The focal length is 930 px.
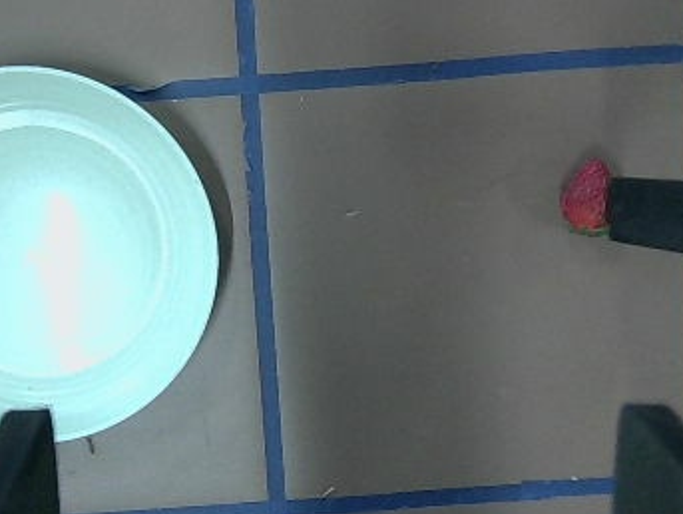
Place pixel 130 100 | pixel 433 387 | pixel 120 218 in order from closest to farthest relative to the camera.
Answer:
pixel 130 100, pixel 120 218, pixel 433 387

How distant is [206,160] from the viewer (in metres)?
0.493

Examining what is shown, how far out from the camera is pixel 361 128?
1.629 feet

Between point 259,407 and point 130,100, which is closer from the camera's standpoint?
point 130,100

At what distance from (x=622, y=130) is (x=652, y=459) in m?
0.397

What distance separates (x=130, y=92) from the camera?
484mm

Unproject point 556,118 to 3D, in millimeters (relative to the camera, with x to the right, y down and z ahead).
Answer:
(114, -74, 503)

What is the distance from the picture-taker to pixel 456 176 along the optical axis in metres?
0.504

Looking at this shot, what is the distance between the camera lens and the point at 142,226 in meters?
0.489

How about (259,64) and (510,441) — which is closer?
(259,64)

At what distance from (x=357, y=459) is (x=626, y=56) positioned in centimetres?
26.2

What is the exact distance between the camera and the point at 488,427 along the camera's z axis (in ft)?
1.739

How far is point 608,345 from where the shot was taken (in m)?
0.527

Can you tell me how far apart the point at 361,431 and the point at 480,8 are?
238 millimetres

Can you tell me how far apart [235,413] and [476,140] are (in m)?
0.199

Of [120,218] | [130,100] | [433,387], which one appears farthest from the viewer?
[433,387]

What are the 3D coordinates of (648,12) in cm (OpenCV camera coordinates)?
(16.1, -12.9, 49.8)

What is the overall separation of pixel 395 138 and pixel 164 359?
0.170 metres

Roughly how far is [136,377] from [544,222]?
0.235 m

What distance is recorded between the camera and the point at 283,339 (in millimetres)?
513

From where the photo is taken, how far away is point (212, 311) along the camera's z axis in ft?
1.664

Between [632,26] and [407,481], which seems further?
[407,481]

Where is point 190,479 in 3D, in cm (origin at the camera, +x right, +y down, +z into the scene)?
(-8.5, 12.4, 52.3)
